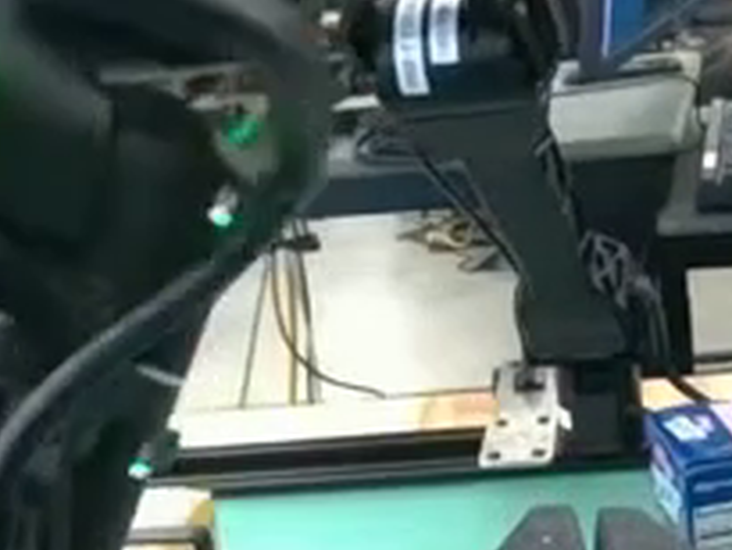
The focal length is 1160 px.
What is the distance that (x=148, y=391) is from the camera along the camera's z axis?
253 millimetres

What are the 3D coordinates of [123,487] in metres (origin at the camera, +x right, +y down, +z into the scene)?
(-0.052, 0.046, 0.255)

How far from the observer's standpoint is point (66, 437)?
0.776 feet

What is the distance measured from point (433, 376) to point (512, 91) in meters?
2.758

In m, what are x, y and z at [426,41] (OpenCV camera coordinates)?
(0.027, -0.100, 0.504)

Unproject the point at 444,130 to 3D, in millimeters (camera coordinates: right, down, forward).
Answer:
(37, -66, 538)

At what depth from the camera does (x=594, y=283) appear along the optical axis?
2.217 ft

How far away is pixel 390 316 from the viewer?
3785 millimetres

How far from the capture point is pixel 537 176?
573mm

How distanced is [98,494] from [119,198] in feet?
0.206

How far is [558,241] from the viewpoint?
0.627 metres

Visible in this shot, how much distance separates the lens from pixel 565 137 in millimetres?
1187

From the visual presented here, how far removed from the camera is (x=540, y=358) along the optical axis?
74.3 cm

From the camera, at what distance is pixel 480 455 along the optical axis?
0.808 metres
